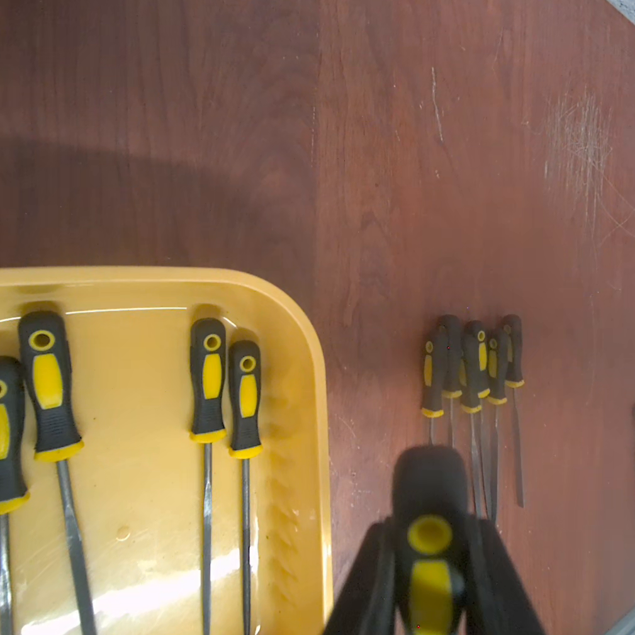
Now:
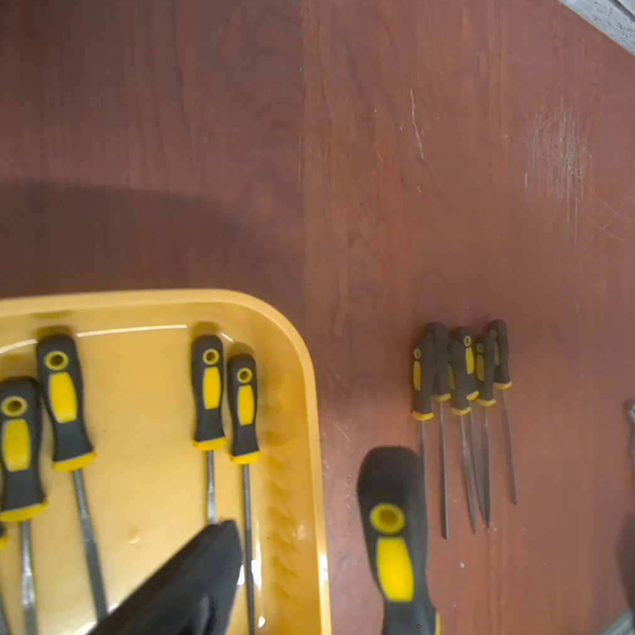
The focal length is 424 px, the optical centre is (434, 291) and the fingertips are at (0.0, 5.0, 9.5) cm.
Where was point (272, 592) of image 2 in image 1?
[269, 595]
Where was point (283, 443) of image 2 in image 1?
[287, 437]
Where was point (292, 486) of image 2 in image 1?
[294, 483]
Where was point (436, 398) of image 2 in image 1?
[447, 395]
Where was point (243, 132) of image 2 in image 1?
[254, 100]
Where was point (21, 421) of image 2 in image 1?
[0, 406]
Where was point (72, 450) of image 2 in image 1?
[57, 440]
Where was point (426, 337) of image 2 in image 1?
[439, 329]
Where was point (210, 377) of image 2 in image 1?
[210, 364]
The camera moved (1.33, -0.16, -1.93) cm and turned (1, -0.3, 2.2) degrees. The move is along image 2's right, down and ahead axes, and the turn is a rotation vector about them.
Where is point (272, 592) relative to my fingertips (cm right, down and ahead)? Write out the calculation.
Match in image 1: (269, 595)
Lens distortion: small
Corrected for the turn = (269, 595) rotated by (-1, 0.3, -2.2) degrees = (281, 612)
Disparity in y = 612 - 592 = 20 px
Pixels from centre = 612 - 291 = 321 px
Depth = (focal length * move down - pixels from centre * move ahead) / disparity = (424 * (-0.16) - 321 * (-1.93)) / 20 = (-67.84 - (-619.53)) / 20 = 551.69 / 20 = 27.6 cm
Right of the camera ≈ -10.6 cm
Down from the camera ≈ 18.4 cm
Offset = (right, down, depth) - fingertips = (-10.6, 18.4, 27.6) - (0.0, 5.0, 9.5) = (-10.6, 13.4, 18.1) cm
Between the fingers? no
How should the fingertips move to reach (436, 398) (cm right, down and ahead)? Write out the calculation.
Match in image 1: (447, 395)
Lens distortion: small
Corrected for the turn = (447, 395) rotated by (-1, 0.3, -2.2) degrees = (453, 402)
Disparity in x = 453 - 436 = 17 px
Pixels from centre = 453 - 434 = 19 px
Depth = (focal length * move right - pixels from centre * move ahead) / disparity = (424 * 1.33 - 19 * (-1.93)) / 17 = (563.92 - (-36.67)) / 17 = 600.59 / 17 = 35.3 cm
Right of the camera ≈ 0.2 cm
Down from the camera ≈ 8.4 cm
Offset = (right, down, depth) - fingertips = (0.2, 8.4, 35.3) - (0.0, 5.0, 9.5) = (0.2, 3.4, 25.8) cm
Between the fingers? no
